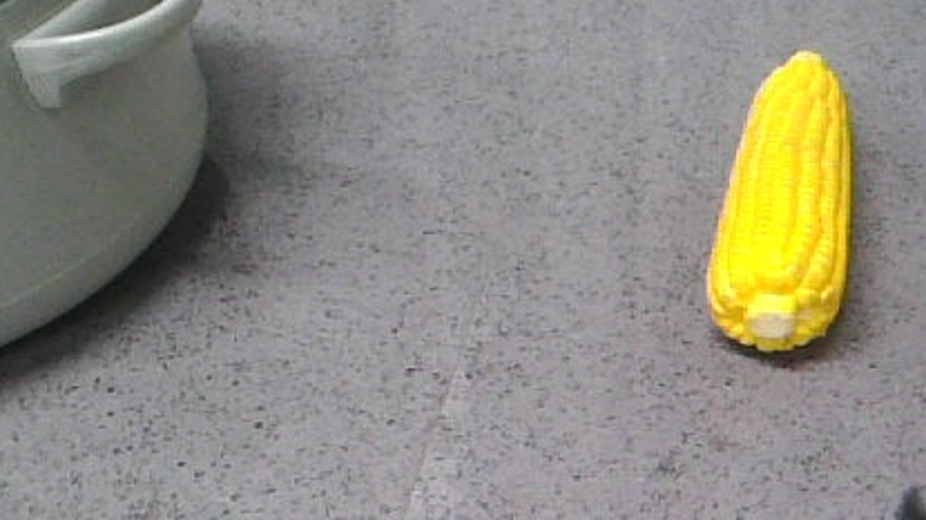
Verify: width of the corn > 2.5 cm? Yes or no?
Yes.
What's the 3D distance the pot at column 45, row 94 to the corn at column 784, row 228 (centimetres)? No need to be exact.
~25 cm.
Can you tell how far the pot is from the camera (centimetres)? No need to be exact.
~35 cm.
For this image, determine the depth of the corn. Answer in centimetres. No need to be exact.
~40 cm.
